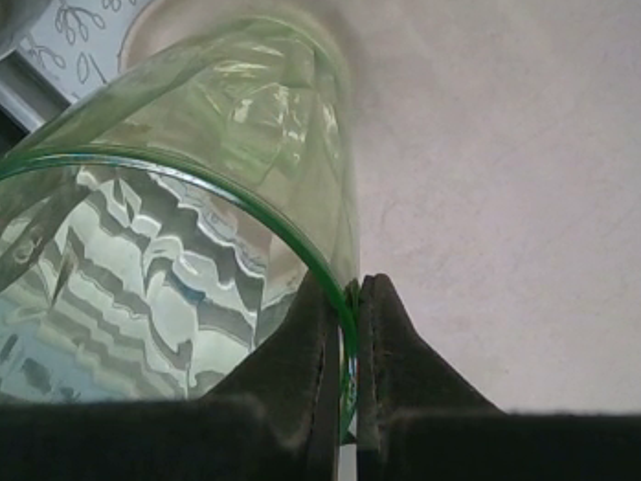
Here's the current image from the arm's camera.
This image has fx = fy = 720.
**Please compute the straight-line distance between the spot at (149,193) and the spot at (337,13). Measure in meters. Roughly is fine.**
About 0.10 meters.

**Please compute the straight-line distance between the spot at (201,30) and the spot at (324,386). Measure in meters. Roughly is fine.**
About 0.19 meters.

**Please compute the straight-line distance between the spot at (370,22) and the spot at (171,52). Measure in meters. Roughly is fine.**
About 0.07 meters.

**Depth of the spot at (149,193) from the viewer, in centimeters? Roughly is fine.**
About 19 centimeters.

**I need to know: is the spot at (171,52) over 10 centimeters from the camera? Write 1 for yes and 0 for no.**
1

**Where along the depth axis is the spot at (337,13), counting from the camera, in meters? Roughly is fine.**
About 0.24 meters.

